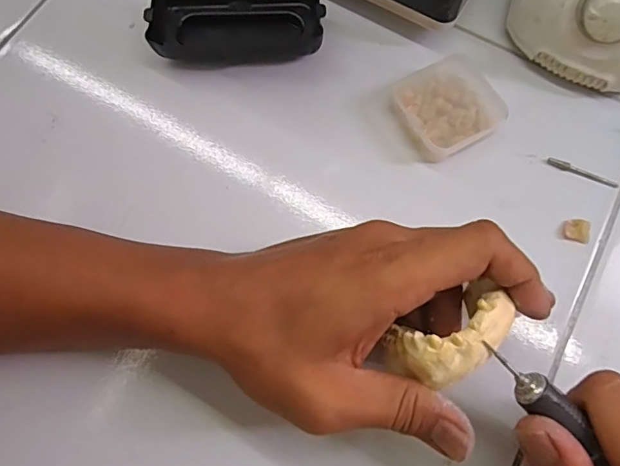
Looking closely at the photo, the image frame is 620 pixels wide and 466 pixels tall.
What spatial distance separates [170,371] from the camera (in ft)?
0.89

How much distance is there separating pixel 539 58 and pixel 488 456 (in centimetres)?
23.6

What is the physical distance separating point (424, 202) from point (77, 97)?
0.761 ft

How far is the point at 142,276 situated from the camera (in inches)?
8.83

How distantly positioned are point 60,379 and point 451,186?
0.24 m

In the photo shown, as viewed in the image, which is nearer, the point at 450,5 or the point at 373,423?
the point at 373,423

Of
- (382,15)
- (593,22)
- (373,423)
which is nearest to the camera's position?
(373,423)

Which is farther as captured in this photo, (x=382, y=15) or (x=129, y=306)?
(x=382, y=15)

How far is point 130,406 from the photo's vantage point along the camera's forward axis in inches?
10.59

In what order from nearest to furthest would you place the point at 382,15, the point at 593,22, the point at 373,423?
the point at 373,423, the point at 593,22, the point at 382,15

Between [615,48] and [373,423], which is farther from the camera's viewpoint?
[615,48]

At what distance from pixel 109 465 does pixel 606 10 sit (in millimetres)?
357

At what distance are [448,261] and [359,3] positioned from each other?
197 millimetres

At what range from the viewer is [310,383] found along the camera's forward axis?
0.20 meters

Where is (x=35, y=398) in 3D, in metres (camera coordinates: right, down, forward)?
(-0.143, 0.085, 0.265)

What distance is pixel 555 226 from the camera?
28.2 centimetres

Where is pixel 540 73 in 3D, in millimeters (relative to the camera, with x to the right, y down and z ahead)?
(156, -108, 311)

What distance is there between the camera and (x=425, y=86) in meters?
0.30

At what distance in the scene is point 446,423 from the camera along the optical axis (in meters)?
0.20

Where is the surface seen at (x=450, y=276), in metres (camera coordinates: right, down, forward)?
(0.059, 0.018, 0.200)

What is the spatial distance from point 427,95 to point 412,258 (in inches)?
5.58

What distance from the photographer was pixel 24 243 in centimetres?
23.8

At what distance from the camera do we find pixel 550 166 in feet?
0.96
